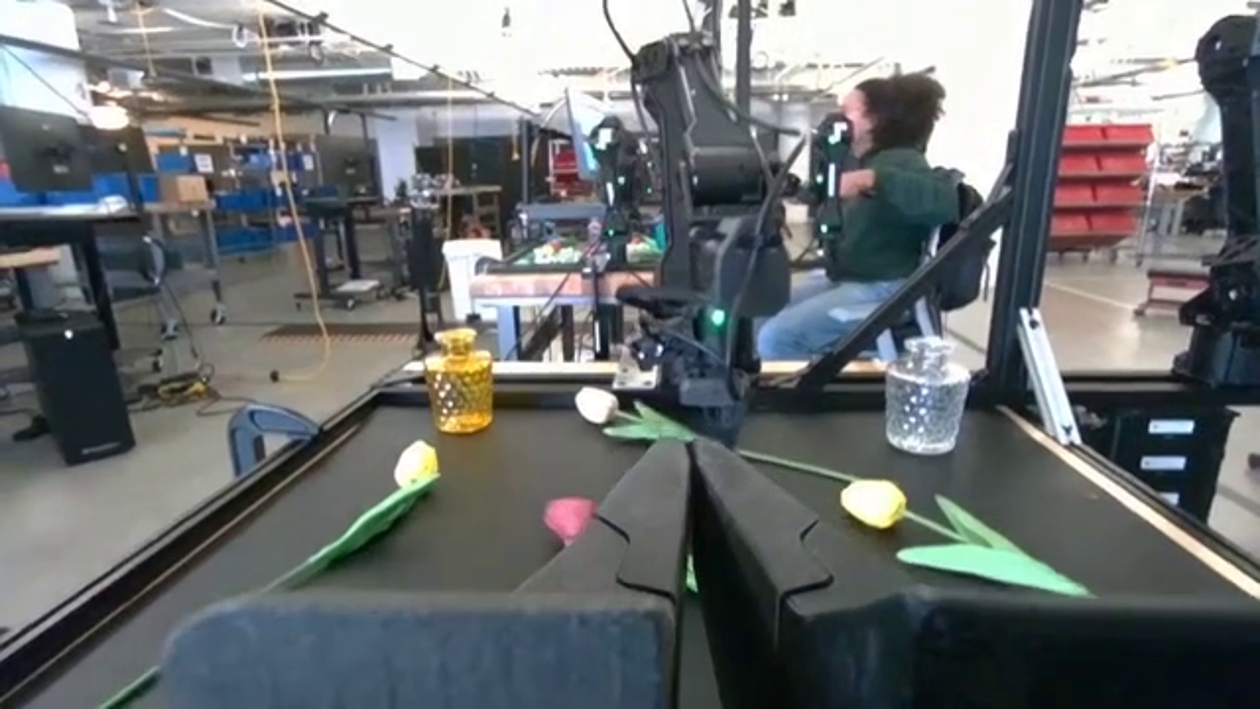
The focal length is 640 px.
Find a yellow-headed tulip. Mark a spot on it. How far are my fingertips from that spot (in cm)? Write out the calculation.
Where the fingertips would meet: pixel (693, 471), depth: about 11.0 cm
Yellow-headed tulip: pixel (873, 499), depth: about 47.8 cm
Ahead = object depth - fingertip depth = 47.8 - 11.0 = 36.8 cm
Right of the fingertips: about 17.0 cm
Down from the fingertips: about 8.6 cm
Distance = sqrt(ahead^2 + right^2 + down^2) = sqrt(36.8^2 + 17.0^2 + 8.6^2) = 41.4 cm
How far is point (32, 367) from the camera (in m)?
2.57
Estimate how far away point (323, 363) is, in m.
4.07
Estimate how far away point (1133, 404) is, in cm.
69.5
